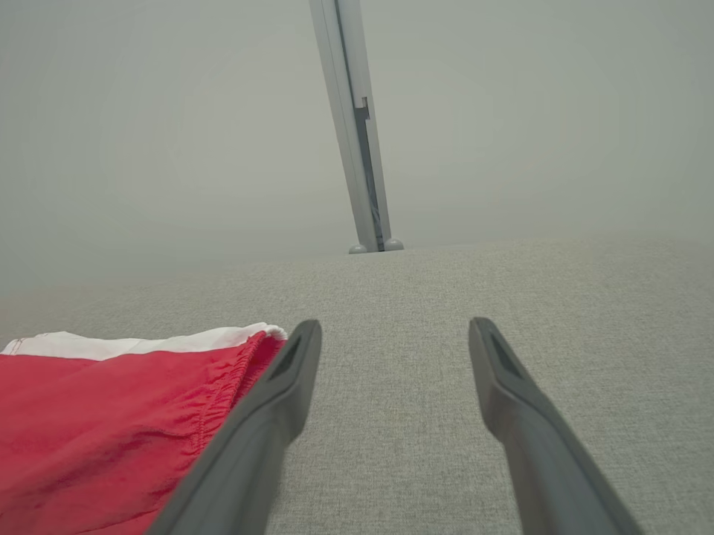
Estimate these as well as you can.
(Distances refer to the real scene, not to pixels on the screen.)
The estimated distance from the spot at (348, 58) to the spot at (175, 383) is 22.3 in.
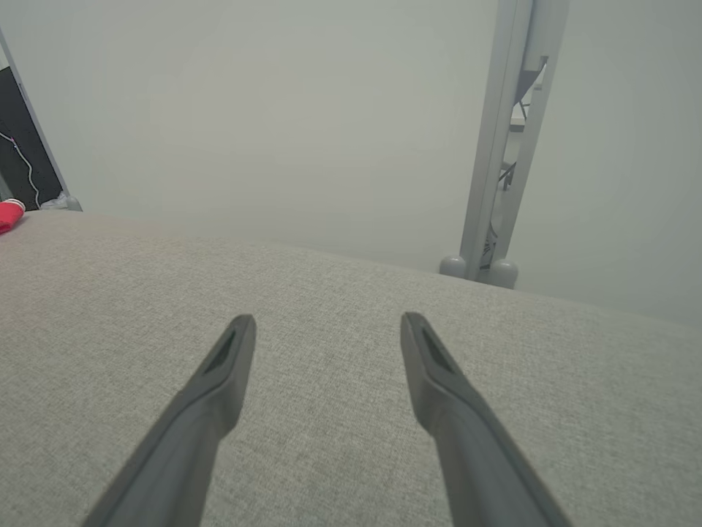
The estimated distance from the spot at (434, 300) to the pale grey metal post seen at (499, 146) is 12.8 in.
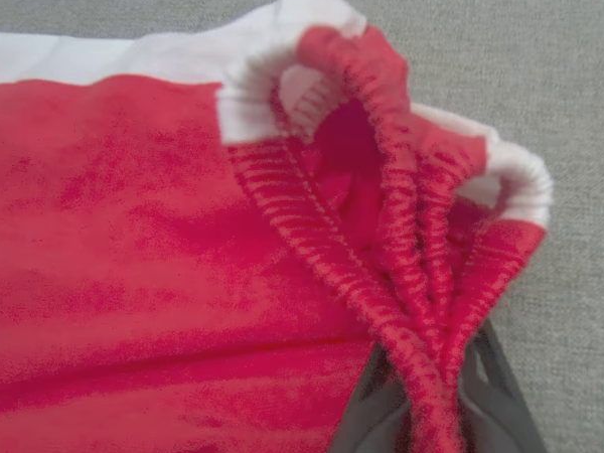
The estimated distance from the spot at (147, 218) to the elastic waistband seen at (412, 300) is 3.0 in.
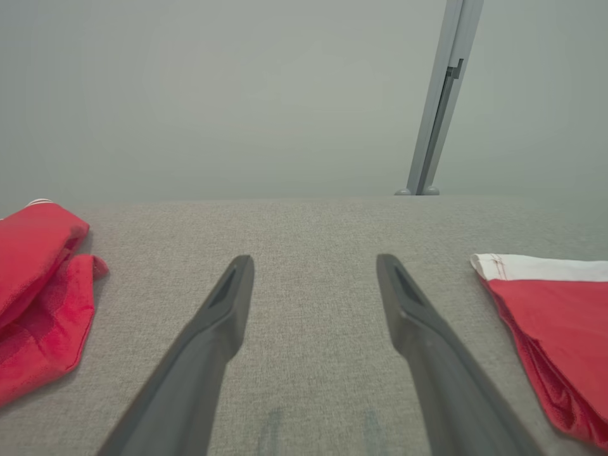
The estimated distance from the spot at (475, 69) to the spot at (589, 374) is 24.1 in.
